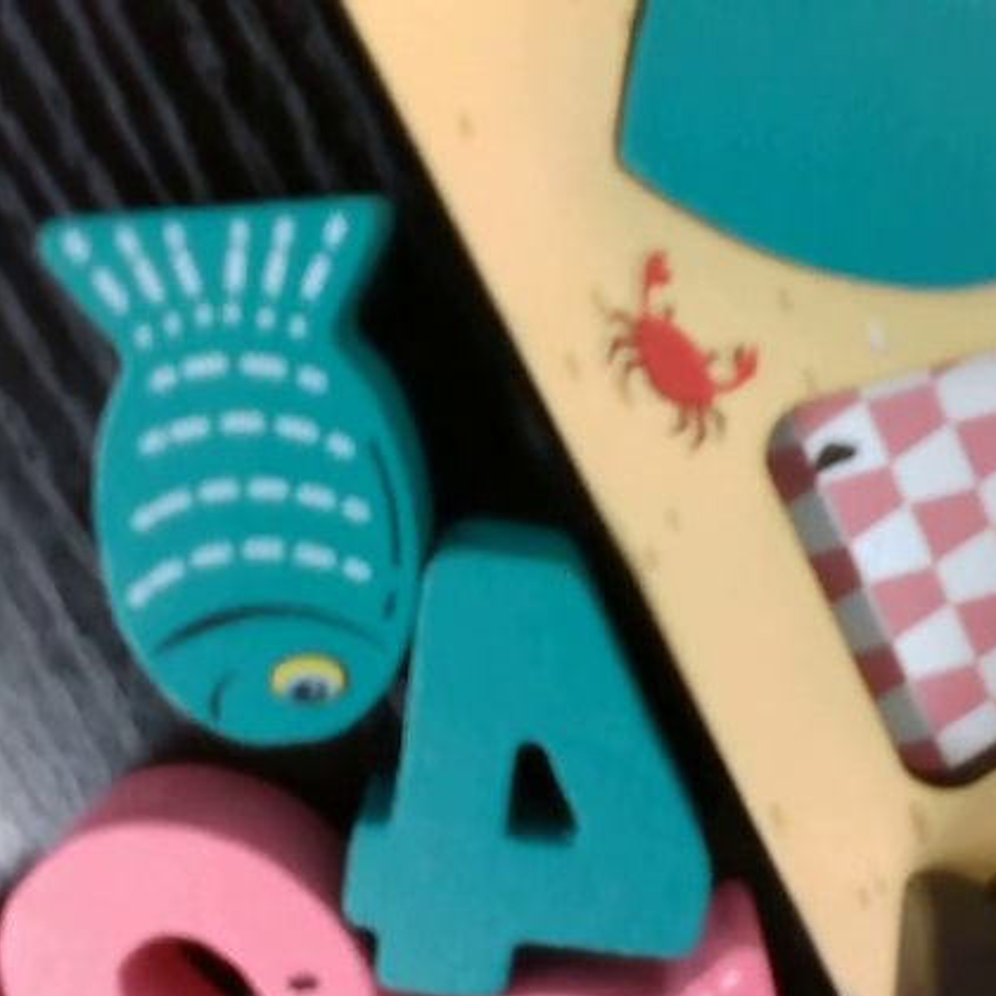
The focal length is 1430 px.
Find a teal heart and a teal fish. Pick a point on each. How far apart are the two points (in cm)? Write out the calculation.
Teal heart: pixel (923, 143), depth ~ 9.5 cm
Teal fish: pixel (259, 468), depth ~ 9.8 cm
Offset across the image ~ 4.9 cm
Depth offset = 9.8 - 9.5 = 0.3 cm
Distance = sqrt(offset across the image**2 + depth offset**2) = sqrt(4.9**2 + 0.3**2) = 4.9 cm
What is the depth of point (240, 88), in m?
0.101
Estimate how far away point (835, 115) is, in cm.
9.5
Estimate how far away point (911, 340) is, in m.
0.104
